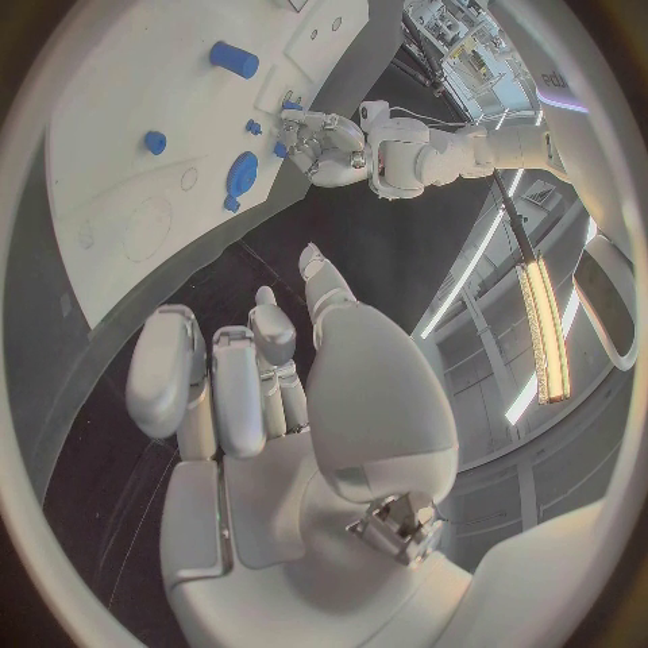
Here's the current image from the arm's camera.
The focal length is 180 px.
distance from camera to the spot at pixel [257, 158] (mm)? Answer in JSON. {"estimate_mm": 228}
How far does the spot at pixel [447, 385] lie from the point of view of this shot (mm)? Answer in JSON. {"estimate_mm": 2195}
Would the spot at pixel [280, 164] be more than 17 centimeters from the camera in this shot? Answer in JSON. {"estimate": true}
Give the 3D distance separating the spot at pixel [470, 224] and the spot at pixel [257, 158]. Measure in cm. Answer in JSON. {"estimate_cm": 155.6}
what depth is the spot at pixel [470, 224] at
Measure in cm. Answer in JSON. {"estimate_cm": 102.6}
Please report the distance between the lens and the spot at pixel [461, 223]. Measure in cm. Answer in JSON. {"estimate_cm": 102.4}
